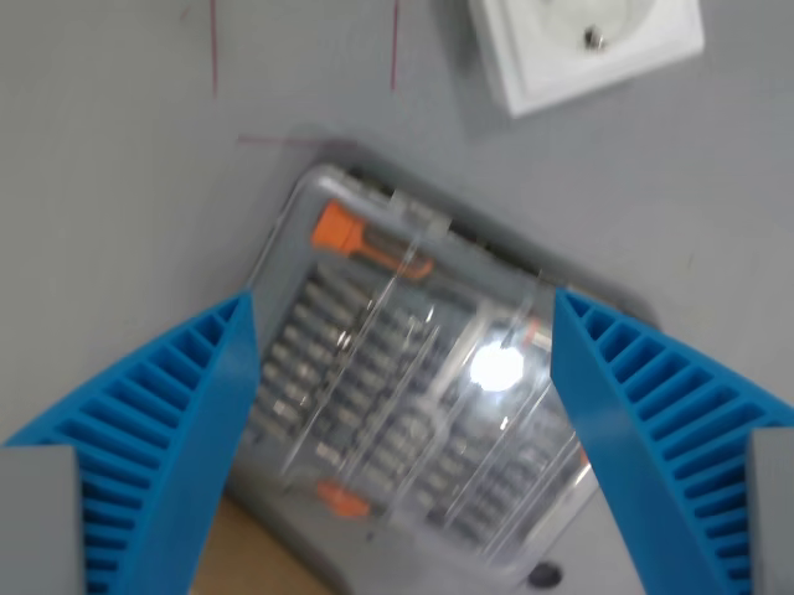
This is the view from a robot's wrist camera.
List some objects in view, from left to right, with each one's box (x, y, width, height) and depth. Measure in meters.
1. brown cardboard box: [191, 498, 141, 97], 0.332 m
2. clear plastic toolbox: [238, 167, 359, 417], 0.310 m
3. orange screwdriver handle: [311, 201, 122, 79], 0.285 m
4. white power socket: [469, 0, 236, 118], 0.230 m

